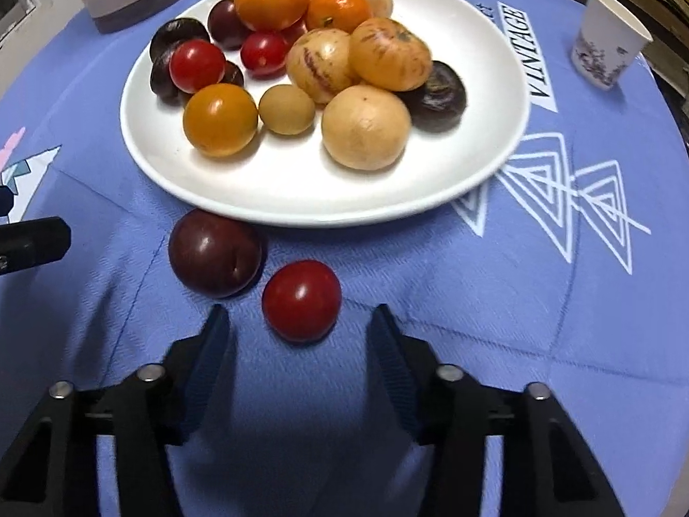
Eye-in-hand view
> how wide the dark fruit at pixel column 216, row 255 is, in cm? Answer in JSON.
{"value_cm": 4.0}
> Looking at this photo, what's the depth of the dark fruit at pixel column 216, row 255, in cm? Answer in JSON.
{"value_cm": 12.2}
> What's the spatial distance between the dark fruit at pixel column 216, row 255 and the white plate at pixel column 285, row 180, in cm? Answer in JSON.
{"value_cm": 5.6}
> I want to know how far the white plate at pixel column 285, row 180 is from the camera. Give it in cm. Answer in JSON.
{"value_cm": 15.8}
